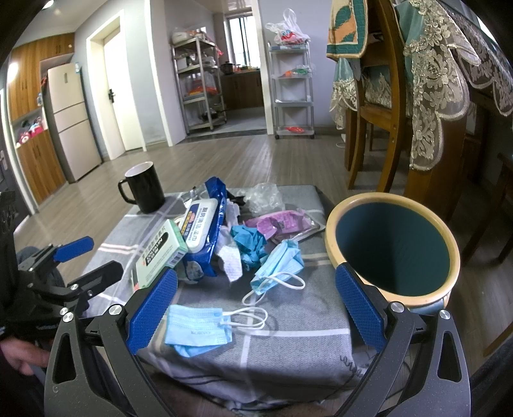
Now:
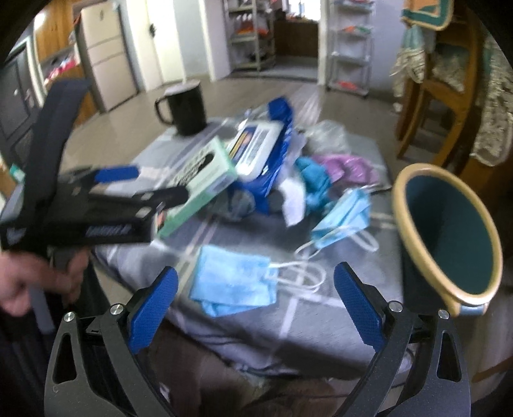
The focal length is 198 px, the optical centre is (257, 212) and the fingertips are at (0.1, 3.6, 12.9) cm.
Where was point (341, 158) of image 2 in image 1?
[273, 216]
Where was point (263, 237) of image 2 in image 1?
[218, 293]
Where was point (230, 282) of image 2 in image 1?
[194, 329]
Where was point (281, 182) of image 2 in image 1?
[219, 250]
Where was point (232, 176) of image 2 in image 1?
[183, 251]
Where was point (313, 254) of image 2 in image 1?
[258, 300]
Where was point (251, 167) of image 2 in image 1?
[197, 241]
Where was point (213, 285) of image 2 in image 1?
[181, 332]
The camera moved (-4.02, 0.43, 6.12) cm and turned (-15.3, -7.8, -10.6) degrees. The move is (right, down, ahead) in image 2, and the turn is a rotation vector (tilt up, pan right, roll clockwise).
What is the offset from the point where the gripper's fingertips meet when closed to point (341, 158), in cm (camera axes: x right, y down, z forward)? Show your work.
Match in image 1: (273, 216)
Lens distortion: too large to triangulate
Depth ~ 24.1 cm
Right of the camera ~ 11.3 cm
Down from the camera ~ -7.2 cm
From the fingertips = (right, down, depth) - fingertips = (11.3, -7.2, 24.1) - (0.1, 3.6, 12.9) = (11.2, -10.8, 11.2) cm
If I closed now, would that point be between the fingertips? no
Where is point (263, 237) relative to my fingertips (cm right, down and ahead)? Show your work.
Match in image 1: (218, 293)
Lens distortion: too large to triangulate
Depth ~ 22.9 cm
Right of the camera = (x - centre x) * depth / focal length = (263 - 257) * 22.9 / 198 = 0.7 cm
Down from the camera = (y - centre y) * depth / focal length = (237 - 212) * 22.9 / 198 = 2.9 cm
From the fingertips = (right, down, depth) - fingertips = (0.7, 2.9, 22.9) - (0.1, 3.6, 12.9) = (0.6, -0.7, 10.0) cm
If I closed now, would that point be between the fingertips? no
